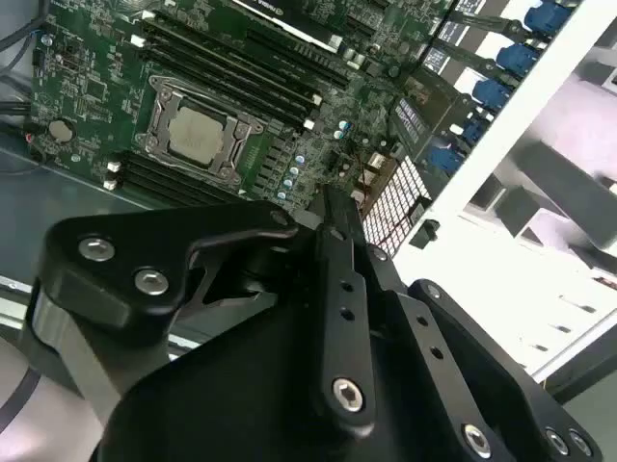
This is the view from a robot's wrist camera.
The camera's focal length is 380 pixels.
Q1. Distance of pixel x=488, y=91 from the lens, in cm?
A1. Approx. 20.0 centimeters.

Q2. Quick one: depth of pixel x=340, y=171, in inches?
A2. Approx. 13.8 inches.

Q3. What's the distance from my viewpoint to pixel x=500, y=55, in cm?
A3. Approx. 19.8 centimeters.

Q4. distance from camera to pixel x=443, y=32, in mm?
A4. Approx. 282 millimeters.

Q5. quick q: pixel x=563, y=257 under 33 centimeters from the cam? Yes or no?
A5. No.

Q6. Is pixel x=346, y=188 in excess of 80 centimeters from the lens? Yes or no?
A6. No.

